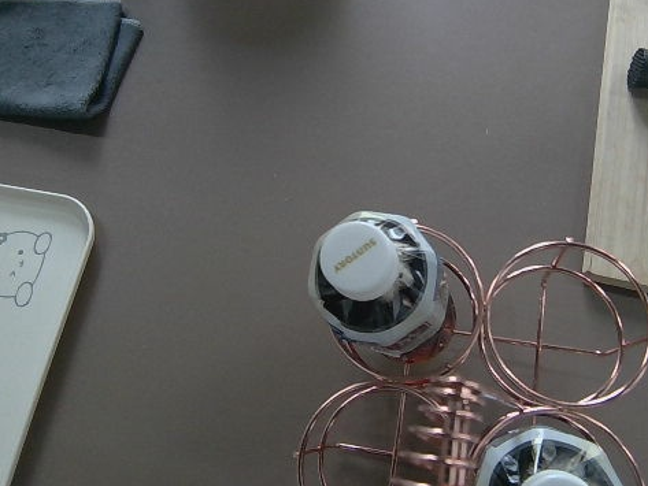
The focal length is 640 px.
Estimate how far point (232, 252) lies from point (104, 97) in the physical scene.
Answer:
17.6 cm.
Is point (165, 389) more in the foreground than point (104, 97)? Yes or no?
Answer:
Yes.
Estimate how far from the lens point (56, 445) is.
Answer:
45.4 cm.
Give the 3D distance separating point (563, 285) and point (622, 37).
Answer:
23.6 cm.
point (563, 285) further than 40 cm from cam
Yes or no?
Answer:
Yes.
